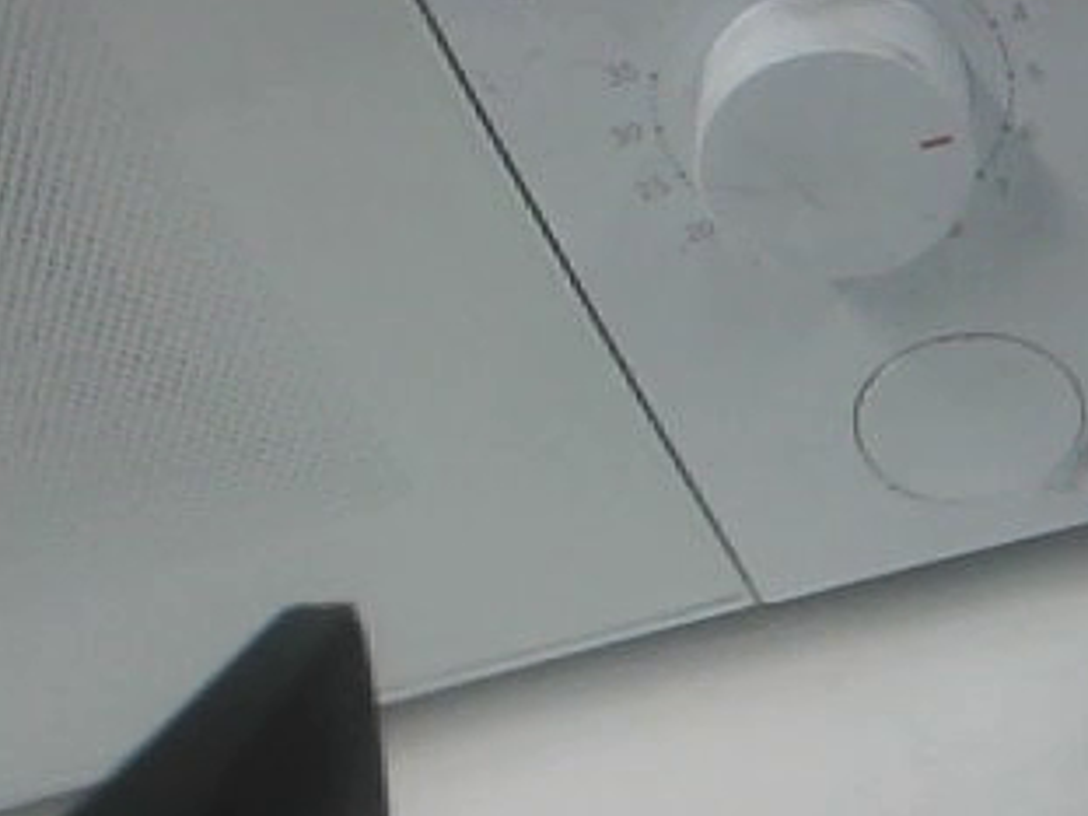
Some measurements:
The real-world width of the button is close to 35 mm.
